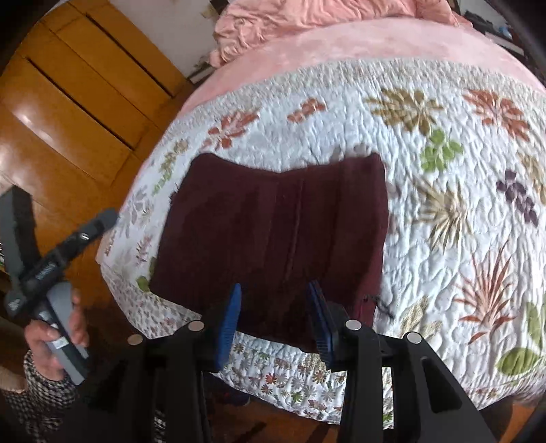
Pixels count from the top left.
The estimated depth of the pants at (273, 228) from the camera is 0.207 metres.
The 3D distance between the spot at (241, 214) and the pants at (273, 228) comes to 0.048 metres.
The spot at (241, 214) lies at roughly 0.234 metres from the camera.
From the viewpoint of this photo, the spot at (371, 199) is 0.164 metres away.
From the viewpoint of this photo, the spot at (303, 409) is 0.155 metres away.
The distance from the spot at (371, 199) to the spot at (372, 96) is 0.268 metres.
The distance between the lens and the spot at (284, 69) is 0.493 metres.
